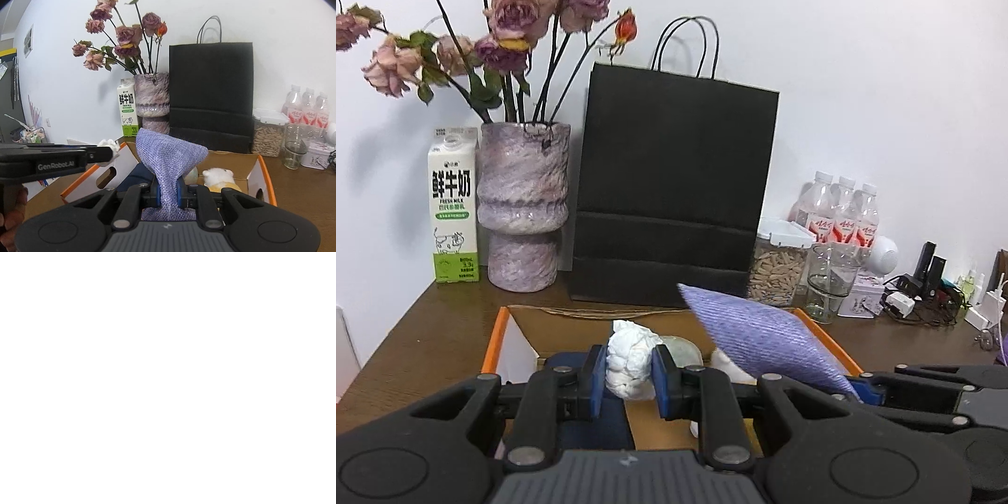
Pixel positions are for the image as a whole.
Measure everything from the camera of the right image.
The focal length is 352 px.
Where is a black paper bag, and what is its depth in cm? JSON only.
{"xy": [671, 188], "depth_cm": 45.5}
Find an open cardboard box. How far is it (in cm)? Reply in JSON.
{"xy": [493, 347], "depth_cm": 26.1}
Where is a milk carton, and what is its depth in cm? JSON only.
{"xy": [455, 204], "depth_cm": 45.7}
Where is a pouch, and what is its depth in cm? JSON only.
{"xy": [765, 343], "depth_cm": 16.7}
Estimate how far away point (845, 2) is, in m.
0.42
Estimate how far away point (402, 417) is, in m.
0.06
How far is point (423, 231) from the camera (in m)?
0.56
